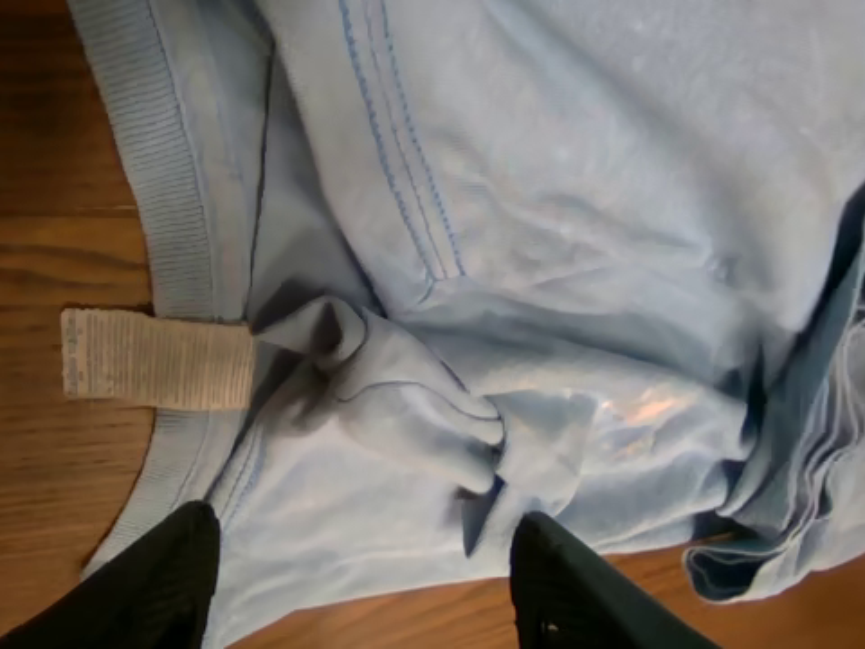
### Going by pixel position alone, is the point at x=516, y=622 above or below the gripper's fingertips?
Below.

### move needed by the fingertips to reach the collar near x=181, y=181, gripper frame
Left by 0.043 m, up by 0.043 m, forward by 0.064 m.

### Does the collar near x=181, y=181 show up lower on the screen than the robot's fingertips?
No.

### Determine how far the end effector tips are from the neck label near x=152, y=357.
0.086 m.

